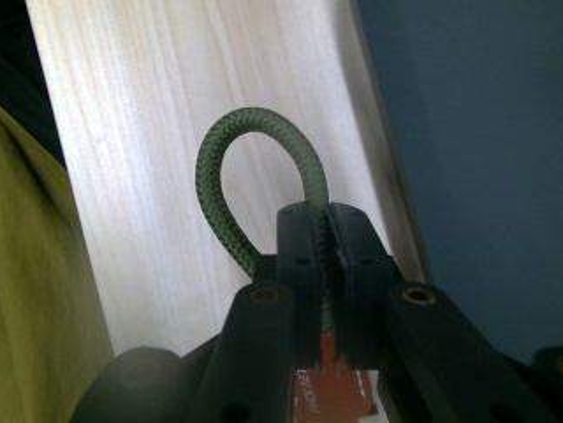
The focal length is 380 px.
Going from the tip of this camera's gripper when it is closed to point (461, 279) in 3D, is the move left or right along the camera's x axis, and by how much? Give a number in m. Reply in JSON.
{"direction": "right", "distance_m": 0.058}

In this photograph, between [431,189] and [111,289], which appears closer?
[431,189]

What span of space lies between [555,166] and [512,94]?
3.0 centimetres

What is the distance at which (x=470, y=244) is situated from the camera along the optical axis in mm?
143

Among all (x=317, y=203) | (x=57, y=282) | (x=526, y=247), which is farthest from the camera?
(x=57, y=282)

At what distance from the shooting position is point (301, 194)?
0.155 meters

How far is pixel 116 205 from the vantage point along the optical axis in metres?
0.168

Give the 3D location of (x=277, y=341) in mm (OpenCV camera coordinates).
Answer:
(-1, 20, 59)

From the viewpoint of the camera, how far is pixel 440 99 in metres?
0.142

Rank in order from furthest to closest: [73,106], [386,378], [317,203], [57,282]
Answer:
[57,282], [73,106], [317,203], [386,378]

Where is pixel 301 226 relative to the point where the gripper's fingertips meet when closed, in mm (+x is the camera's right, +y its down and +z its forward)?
(-5, -3, -18)

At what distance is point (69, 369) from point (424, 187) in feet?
0.747

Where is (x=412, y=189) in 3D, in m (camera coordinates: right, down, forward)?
(0.050, -0.008, 0.144)

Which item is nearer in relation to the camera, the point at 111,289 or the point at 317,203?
the point at 317,203

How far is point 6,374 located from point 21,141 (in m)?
0.146

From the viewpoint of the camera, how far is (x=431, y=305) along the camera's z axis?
0.068 meters

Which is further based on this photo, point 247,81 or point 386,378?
point 247,81

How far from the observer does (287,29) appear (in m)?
0.151

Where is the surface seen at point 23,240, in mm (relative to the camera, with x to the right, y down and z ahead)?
(-151, 17, 224)

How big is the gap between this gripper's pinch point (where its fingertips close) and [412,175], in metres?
0.055

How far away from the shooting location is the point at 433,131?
0.143m

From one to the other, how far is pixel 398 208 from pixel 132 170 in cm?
11.3

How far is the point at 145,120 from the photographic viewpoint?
0.538 ft

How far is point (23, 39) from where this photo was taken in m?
0.275

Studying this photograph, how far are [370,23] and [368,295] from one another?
4.36 inches

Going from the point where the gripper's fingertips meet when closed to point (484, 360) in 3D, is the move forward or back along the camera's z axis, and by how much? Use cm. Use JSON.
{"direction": "back", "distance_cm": 5.8}

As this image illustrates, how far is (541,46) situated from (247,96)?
0.359ft
